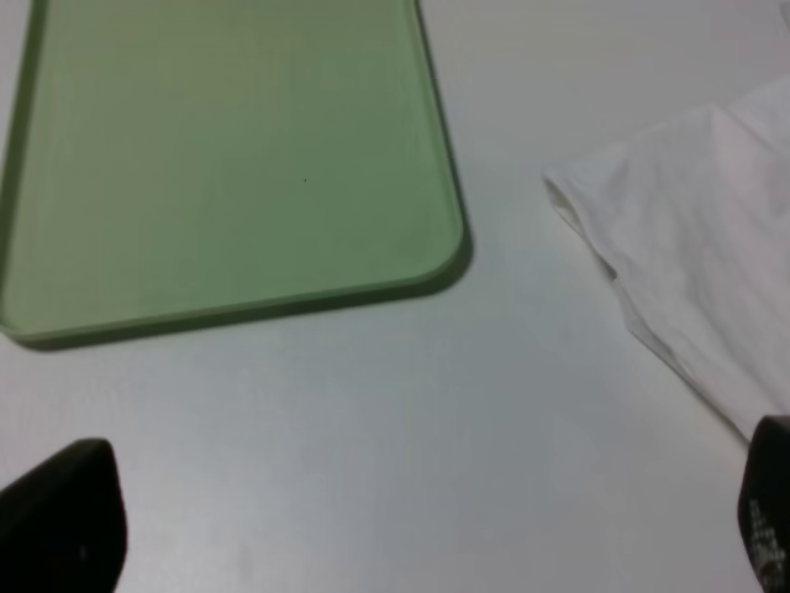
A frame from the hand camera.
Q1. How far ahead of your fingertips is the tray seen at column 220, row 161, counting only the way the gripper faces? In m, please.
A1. 0.341 m

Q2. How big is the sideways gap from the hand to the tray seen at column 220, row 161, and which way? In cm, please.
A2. left: 10.9 cm

